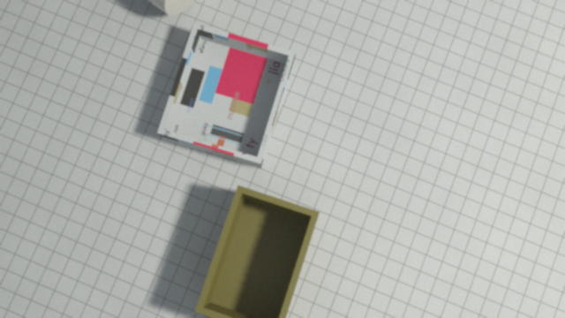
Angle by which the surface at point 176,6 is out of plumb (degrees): 0°
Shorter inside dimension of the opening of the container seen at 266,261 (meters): 0.049 meters
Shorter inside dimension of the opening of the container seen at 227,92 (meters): 0.069 meters
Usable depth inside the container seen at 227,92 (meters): 0.022 meters
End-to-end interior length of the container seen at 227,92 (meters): 0.077 meters
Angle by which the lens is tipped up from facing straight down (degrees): 8°
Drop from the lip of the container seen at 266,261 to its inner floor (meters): 0.042 meters
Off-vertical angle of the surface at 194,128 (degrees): 90°
